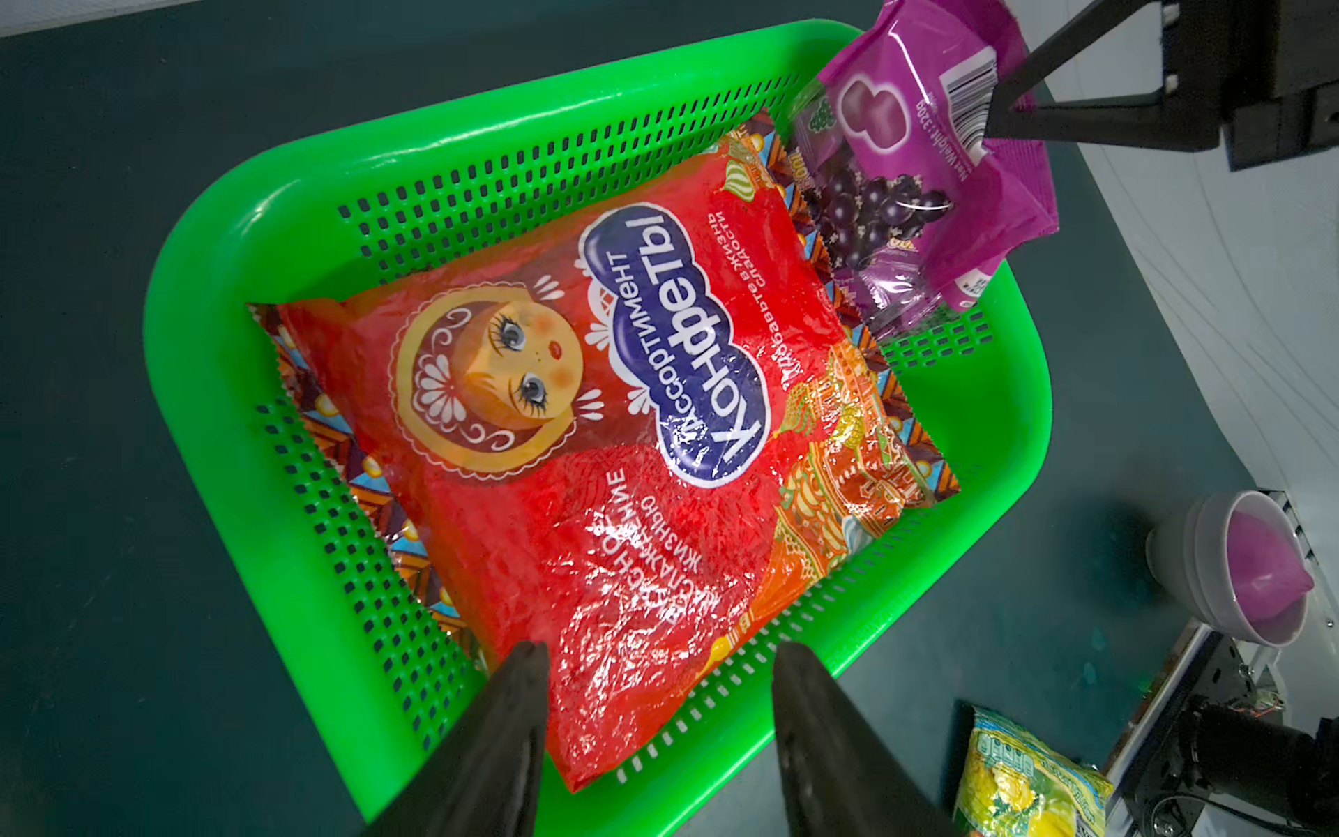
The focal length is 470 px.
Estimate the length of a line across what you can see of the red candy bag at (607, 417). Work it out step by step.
Physical size ≈ 21.2 cm
Edge pixels: (423, 545), (815, 274)
Apparent size = √((815 − 423)² + (545 − 274)²) = 477 px
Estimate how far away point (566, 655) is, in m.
0.166
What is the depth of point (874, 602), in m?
0.213
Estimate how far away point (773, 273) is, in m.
0.228
